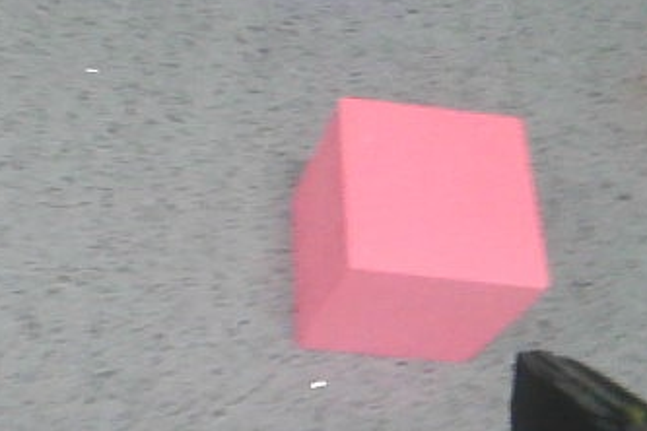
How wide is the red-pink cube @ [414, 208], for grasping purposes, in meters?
0.082 meters
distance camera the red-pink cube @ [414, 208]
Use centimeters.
27.8 centimeters
